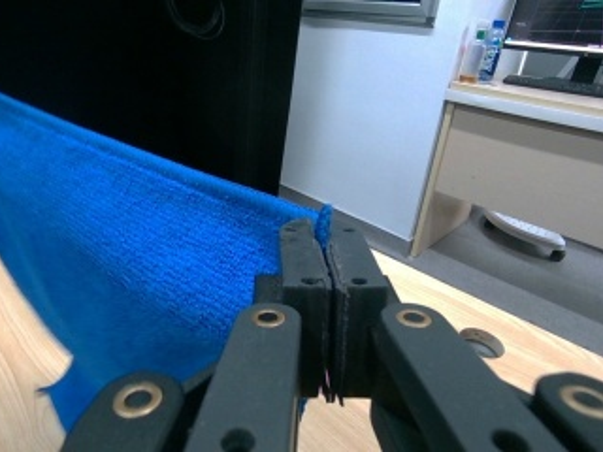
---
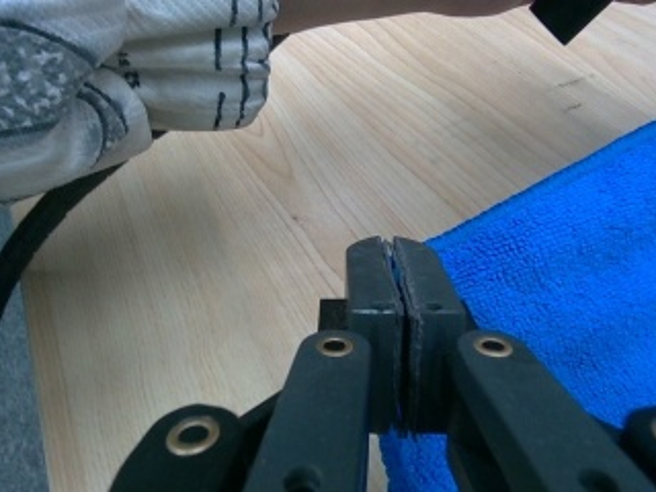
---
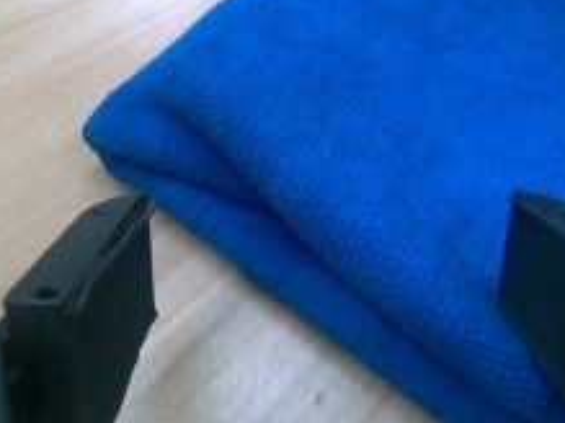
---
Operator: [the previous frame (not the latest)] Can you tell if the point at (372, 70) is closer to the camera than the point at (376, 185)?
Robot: No
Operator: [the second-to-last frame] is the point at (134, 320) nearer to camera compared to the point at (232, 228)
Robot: Yes
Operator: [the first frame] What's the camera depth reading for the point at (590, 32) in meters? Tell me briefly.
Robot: Maybe 1.43 metres.
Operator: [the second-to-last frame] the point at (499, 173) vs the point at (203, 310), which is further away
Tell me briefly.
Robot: The point at (499, 173) sits farther back.
